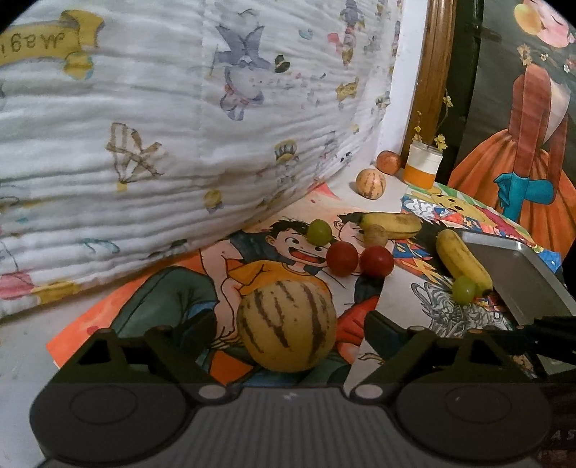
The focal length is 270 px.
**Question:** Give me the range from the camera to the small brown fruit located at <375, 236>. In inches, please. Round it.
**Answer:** Close to 11 in.

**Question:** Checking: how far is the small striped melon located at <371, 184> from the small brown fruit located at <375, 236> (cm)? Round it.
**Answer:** They're about 18 cm apart.

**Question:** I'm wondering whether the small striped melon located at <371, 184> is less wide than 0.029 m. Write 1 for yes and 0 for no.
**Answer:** 0

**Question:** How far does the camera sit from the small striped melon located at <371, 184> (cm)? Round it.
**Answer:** Looks like 41 cm.

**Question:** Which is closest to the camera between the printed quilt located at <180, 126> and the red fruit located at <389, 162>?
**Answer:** That would be the printed quilt.

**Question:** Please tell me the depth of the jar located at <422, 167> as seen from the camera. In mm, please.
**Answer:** Depth: 540 mm.

